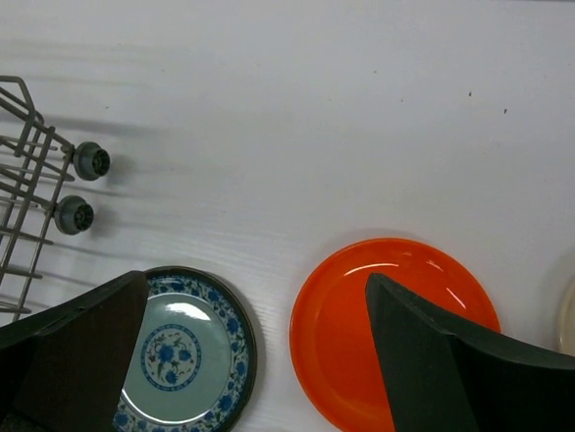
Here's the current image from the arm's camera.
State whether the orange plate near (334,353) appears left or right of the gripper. Right.
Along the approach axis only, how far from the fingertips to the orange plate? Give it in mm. 39 mm.
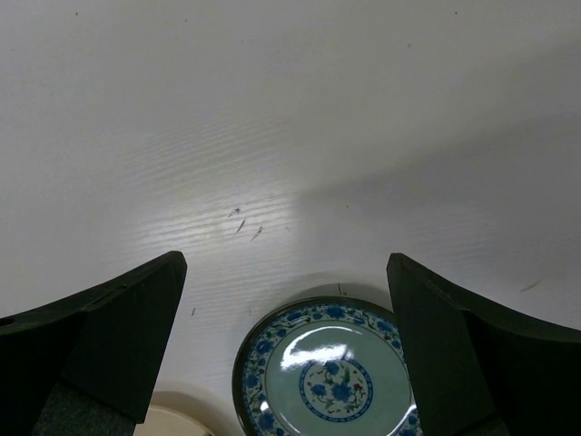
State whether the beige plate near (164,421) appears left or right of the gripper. Left.
